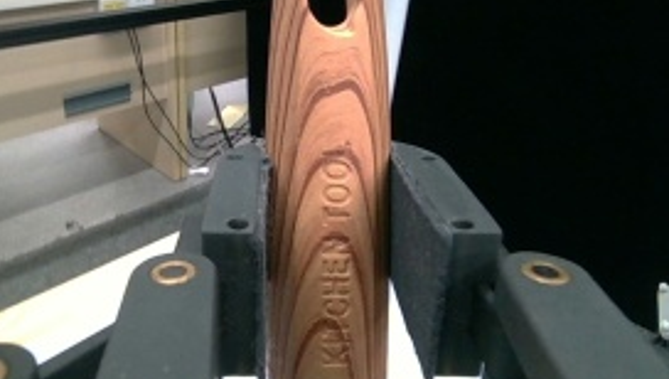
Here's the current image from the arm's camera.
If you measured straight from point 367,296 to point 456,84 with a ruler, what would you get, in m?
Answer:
1.296 m.
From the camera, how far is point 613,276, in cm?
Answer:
127.3 cm.
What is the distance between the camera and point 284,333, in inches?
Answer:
3.9 in.
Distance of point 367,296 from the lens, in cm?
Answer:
9.8 cm.
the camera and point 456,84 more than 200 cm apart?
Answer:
No.
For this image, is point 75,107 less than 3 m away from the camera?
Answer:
Yes.
